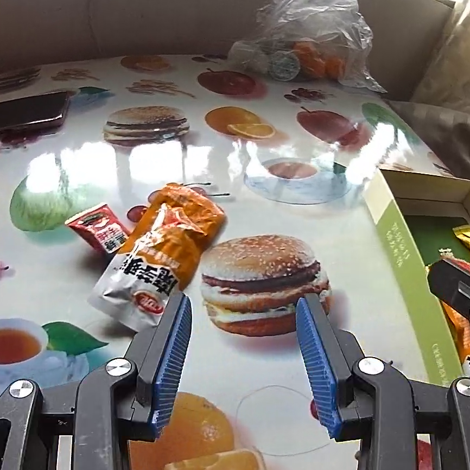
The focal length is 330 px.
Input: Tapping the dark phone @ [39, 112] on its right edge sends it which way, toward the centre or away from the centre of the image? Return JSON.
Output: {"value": "away from the centre"}
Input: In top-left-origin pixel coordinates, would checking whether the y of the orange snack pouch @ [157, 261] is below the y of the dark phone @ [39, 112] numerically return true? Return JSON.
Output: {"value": "no"}
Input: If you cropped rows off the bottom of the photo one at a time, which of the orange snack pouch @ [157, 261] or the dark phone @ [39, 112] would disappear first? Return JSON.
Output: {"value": "the orange snack pouch"}
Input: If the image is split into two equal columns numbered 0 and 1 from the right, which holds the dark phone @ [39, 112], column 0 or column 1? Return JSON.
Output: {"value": "column 1"}
